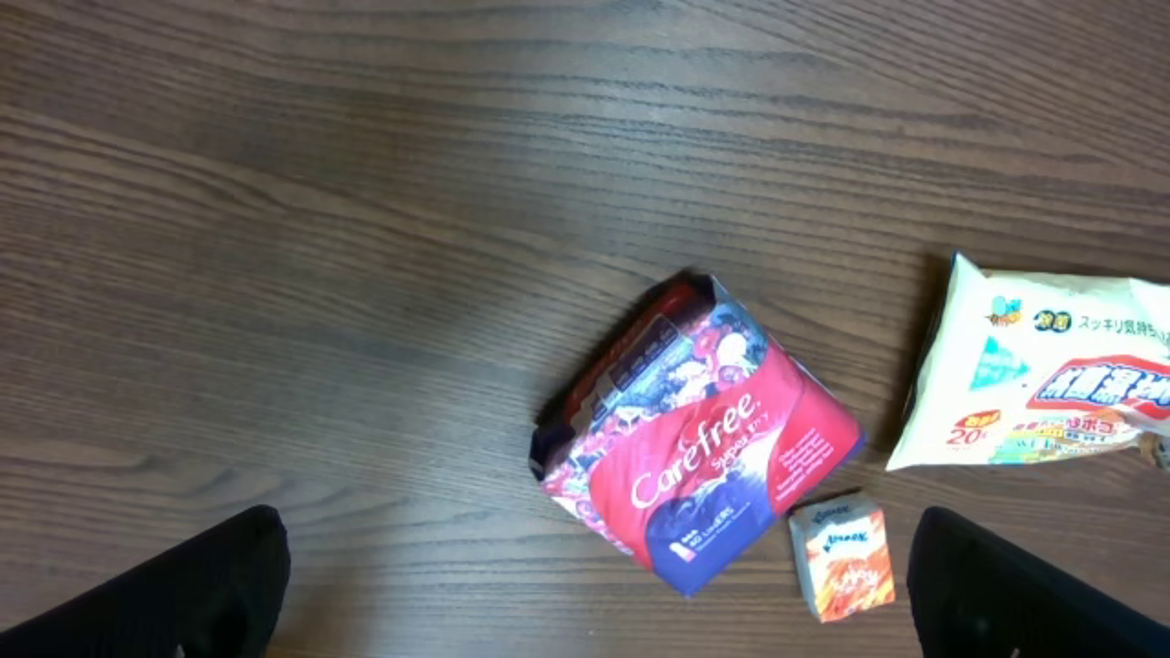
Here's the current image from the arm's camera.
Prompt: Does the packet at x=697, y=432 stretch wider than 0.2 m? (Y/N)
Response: N

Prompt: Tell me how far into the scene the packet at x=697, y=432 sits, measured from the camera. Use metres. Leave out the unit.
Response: 0.270

